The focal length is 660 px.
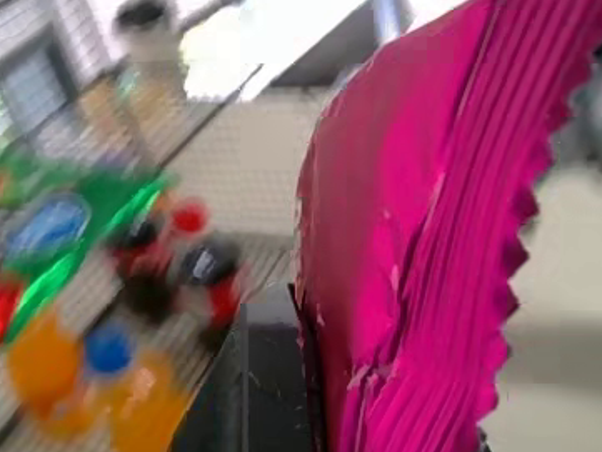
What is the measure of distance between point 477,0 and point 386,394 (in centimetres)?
3.8

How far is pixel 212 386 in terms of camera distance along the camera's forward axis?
7.4 cm

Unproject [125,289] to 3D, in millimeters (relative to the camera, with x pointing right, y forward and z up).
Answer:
(-154, 566, -56)

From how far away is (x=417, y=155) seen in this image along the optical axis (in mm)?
64

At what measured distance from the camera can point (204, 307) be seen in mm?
522

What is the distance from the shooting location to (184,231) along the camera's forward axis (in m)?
0.51

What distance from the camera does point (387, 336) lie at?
6.1cm

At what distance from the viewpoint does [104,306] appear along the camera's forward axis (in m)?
0.62

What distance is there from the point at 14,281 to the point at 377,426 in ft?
1.01

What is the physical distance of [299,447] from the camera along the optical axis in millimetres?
62

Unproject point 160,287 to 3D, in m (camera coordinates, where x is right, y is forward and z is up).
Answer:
(-0.123, 0.564, -0.054)

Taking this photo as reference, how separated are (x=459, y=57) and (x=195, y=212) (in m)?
0.46

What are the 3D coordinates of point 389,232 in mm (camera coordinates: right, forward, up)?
(8, 64, -1)

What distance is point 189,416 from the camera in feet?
0.24

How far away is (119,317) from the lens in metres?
0.60
